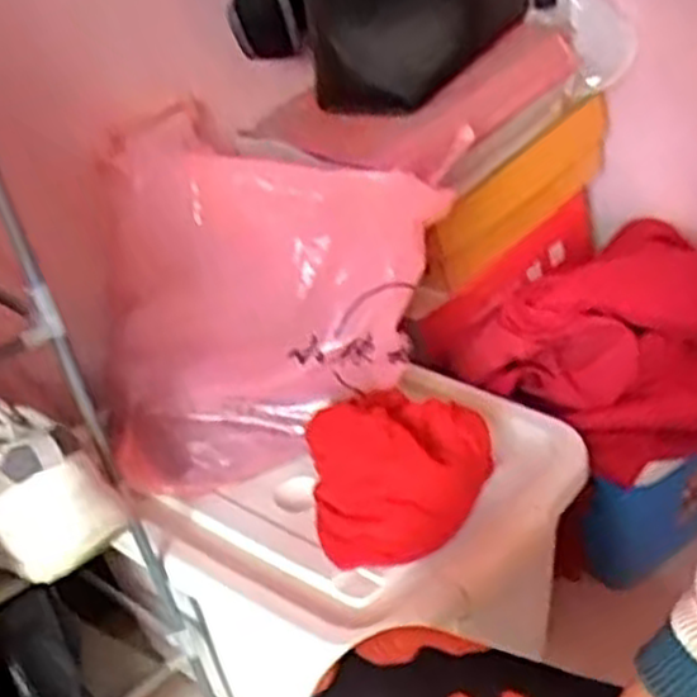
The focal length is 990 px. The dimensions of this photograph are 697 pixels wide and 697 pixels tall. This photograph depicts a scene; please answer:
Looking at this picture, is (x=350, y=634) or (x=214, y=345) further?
(x=214, y=345)

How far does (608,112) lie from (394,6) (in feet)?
1.183

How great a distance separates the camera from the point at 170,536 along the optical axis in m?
0.848

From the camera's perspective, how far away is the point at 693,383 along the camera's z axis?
963mm

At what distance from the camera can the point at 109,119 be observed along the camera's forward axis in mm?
1093

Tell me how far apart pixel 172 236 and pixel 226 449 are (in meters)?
0.196

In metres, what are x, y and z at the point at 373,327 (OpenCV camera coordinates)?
(0.022, -0.015, 0.836)

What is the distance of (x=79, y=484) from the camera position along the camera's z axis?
68.7cm

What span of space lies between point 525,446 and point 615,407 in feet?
0.400

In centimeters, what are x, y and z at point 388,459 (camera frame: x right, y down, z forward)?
(3.3, 9.0, 78.5)

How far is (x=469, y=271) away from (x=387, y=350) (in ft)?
1.054

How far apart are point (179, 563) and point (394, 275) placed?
302 mm

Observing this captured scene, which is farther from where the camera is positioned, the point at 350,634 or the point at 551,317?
the point at 551,317

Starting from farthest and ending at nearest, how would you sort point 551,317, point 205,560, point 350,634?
point 551,317 → point 205,560 → point 350,634

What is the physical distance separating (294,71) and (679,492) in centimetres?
63.4

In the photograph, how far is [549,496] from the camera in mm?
842

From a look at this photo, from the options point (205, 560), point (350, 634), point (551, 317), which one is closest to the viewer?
point (350, 634)

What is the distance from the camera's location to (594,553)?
1.096 m

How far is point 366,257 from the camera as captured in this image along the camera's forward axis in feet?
2.718

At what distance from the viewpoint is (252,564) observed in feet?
2.705

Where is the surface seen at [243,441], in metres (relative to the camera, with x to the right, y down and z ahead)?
(-0.092, 0.085, 0.882)

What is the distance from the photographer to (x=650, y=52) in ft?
4.338
